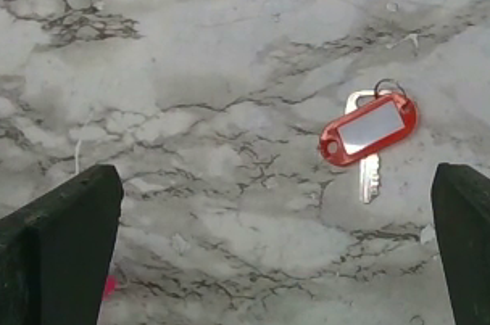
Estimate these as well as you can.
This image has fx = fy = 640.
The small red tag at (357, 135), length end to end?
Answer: Approximately 1.9 in.
